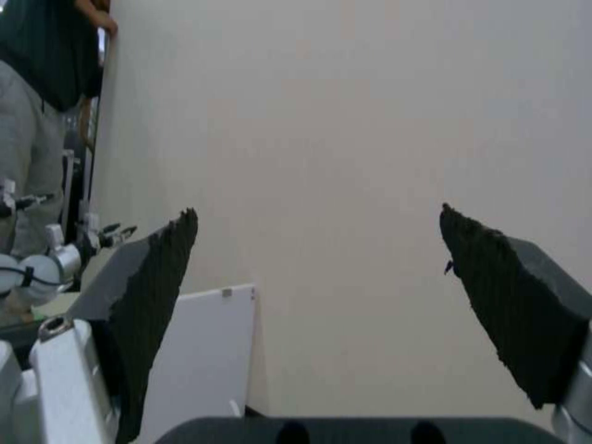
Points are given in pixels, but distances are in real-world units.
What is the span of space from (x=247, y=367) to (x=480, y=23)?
108.7 centimetres

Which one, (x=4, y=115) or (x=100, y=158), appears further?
(x=100, y=158)

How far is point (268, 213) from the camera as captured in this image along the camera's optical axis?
1096mm

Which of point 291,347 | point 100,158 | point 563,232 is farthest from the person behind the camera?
point 100,158

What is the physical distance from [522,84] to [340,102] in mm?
483

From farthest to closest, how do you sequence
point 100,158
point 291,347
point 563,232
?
point 100,158
point 291,347
point 563,232

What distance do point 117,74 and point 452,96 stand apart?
1.625 m

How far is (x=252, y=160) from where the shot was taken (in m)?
1.139

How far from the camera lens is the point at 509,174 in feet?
2.461

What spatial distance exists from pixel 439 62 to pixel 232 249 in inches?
33.27

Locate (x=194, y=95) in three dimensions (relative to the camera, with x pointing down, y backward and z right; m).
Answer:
(-0.420, -1.299, -0.442)

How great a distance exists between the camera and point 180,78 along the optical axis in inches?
52.94

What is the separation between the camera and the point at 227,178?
47.00 inches

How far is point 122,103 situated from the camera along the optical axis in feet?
5.118

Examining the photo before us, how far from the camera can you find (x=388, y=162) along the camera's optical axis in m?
0.895

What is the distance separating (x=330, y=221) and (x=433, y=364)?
1.412ft

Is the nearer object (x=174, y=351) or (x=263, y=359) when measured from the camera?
(x=174, y=351)

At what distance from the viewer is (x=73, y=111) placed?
1737 millimetres

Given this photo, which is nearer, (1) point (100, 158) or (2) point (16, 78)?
(2) point (16, 78)

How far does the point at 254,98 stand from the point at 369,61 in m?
0.444

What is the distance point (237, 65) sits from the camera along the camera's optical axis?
3.894ft

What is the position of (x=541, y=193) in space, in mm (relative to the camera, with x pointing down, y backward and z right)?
(-55, -718, 596)

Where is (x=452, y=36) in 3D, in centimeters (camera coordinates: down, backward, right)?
(-38.9, -81.9, 43.2)
